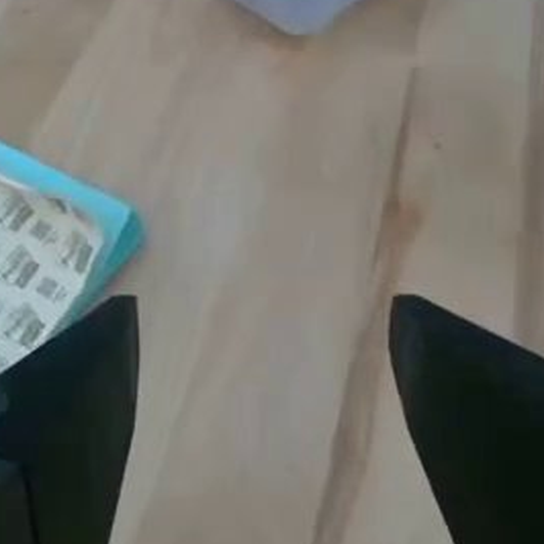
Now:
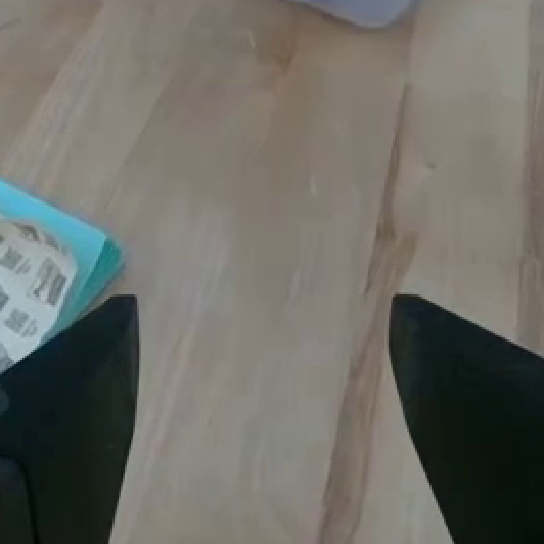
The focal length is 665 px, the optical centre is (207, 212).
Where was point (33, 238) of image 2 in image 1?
[61, 210]
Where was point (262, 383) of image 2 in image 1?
[276, 347]
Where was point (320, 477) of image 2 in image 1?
[329, 432]
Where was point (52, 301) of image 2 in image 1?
[79, 269]
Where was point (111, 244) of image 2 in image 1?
[134, 216]
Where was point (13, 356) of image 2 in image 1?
[40, 322]
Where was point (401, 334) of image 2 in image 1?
on the gripper
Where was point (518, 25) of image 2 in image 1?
[523, 13]
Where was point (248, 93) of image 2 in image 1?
[262, 76]
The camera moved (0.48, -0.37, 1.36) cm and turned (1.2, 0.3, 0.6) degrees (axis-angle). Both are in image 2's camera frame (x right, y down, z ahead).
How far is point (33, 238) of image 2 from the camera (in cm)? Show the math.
Same point in image 1: (61, 210)
Lens distortion: small
Without the rotation = (61, 210) rotated by (-1.2, -0.3, -0.6) degrees = (57, 225)
Parallax in x = 57 - 33 = 24 px
Pixels from centre = 57 - 207 = -150 px
Depth = (focal length * move right - pixels from centre * move ahead) / parallax = (665 * 0.48 - (-150) * 1.36) / 24 = (319.2 - (-204)) / 24 = 523.2 / 24 = 21.8 cm
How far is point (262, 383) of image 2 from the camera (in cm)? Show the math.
Same point in image 1: (276, 347)
Lens distortion: small
Without the rotation = (276, 347) rotated by (-1.2, -0.3, -0.6) degrees = (274, 361)
Parallax in y = 361 - 383 = -22 px
Pixels from centre = 361 - 212 = 149 px
Depth = (focal length * move down - pixels from centre * move ahead) / parallax = (665 * (-0.37) - 149 * 1.36) / (-22) = (-246.05 - 202.64) / (-22) = -448.69 / (-22) = 20.4 cm
